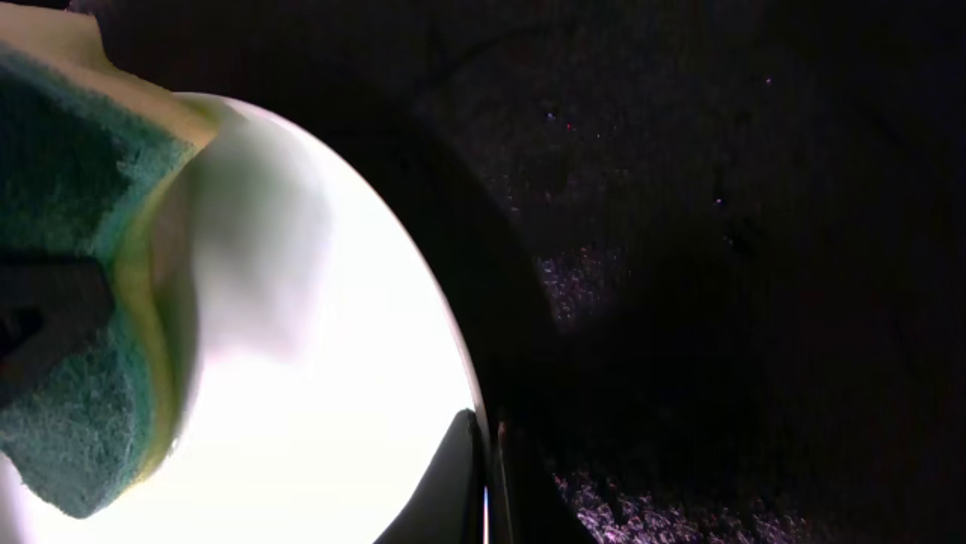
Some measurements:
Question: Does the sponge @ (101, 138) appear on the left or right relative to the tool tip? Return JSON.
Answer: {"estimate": "left"}

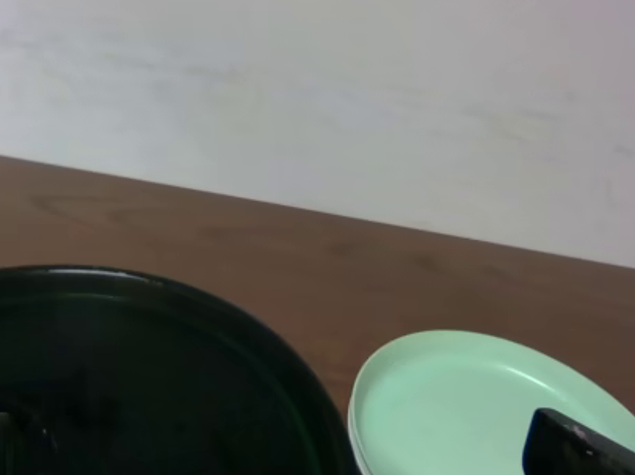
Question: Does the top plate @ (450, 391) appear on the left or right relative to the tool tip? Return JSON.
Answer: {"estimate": "right"}

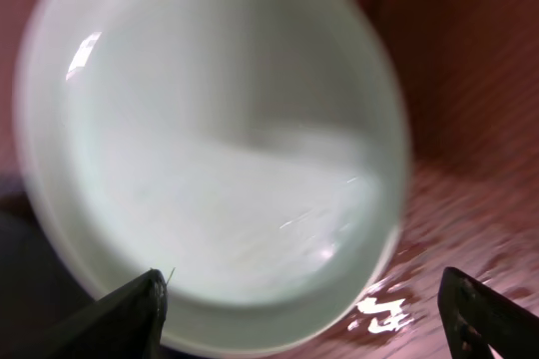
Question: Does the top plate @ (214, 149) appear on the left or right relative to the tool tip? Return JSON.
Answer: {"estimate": "left"}

